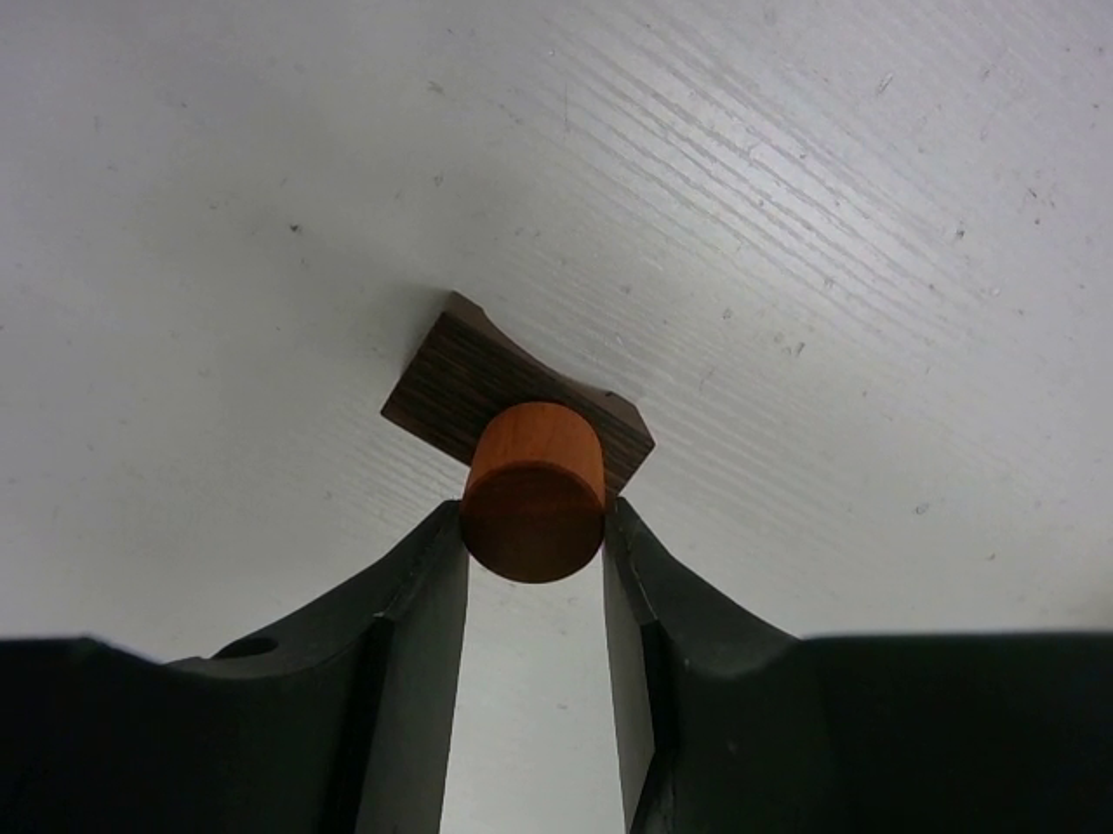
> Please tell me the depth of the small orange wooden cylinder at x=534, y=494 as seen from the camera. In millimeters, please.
133 mm
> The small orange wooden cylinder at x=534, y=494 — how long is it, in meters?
0.038 m
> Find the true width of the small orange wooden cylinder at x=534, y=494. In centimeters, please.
2.7 cm
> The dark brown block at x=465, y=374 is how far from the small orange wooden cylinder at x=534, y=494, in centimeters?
3.7 cm
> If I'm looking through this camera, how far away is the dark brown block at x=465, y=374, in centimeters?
15.5 cm
